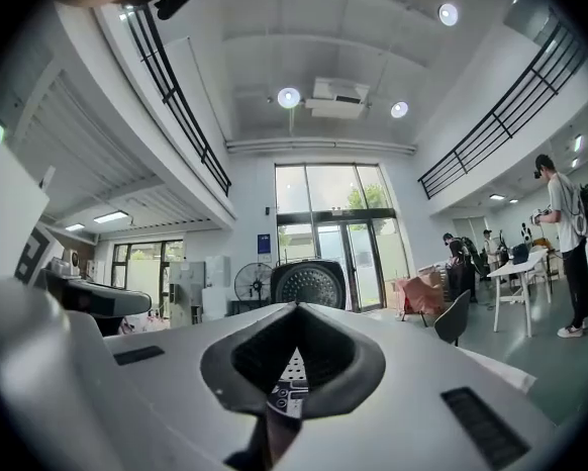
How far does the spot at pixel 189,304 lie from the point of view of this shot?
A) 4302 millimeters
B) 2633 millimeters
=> B
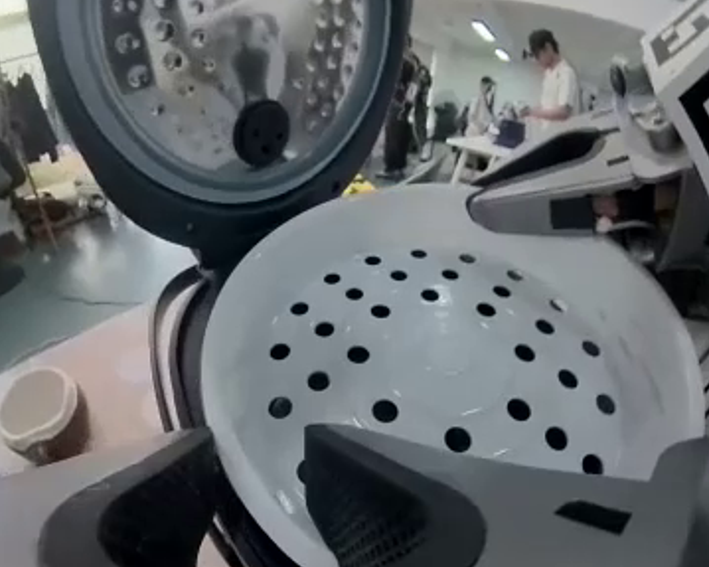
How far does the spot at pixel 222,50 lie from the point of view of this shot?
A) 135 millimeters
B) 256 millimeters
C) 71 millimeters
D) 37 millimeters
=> A
